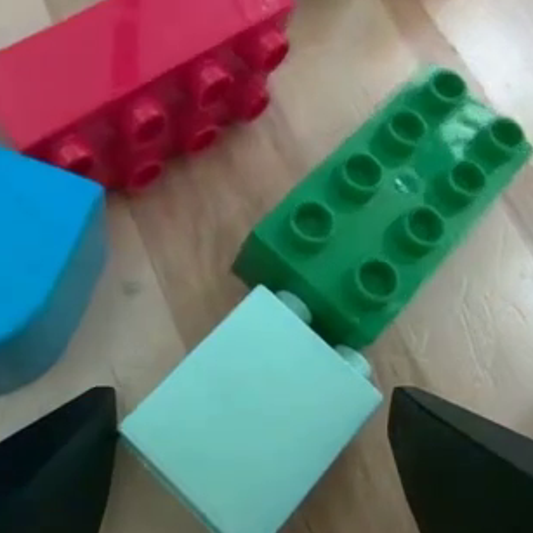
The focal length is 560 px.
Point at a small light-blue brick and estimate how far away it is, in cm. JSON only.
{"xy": [238, 431], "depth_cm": 9.2}
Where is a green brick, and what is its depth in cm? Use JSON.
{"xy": [351, 243], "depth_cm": 10.4}
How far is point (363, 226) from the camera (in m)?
0.106
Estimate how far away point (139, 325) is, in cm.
11.1
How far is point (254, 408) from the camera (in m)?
0.093
